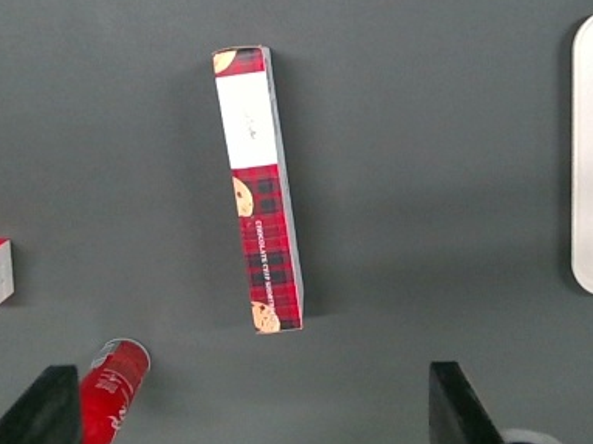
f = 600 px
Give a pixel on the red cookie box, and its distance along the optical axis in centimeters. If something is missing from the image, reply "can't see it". (x=260, y=189), 47.2 centimeters
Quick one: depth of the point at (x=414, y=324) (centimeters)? 58.5 centimeters
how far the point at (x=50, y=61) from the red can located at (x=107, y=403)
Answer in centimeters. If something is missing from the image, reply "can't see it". 29.9 centimeters
